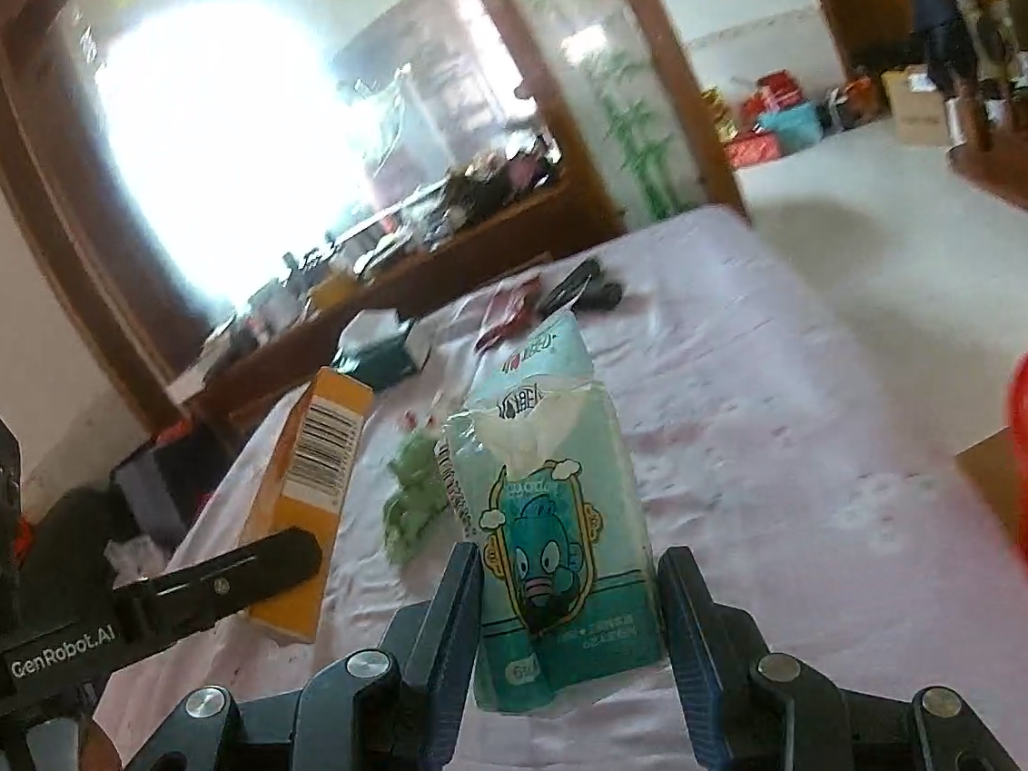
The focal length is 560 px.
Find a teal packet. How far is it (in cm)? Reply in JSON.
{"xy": [556, 505], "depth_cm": 11.1}
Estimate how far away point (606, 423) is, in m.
0.12
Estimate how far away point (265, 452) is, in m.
0.82
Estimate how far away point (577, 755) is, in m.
0.24
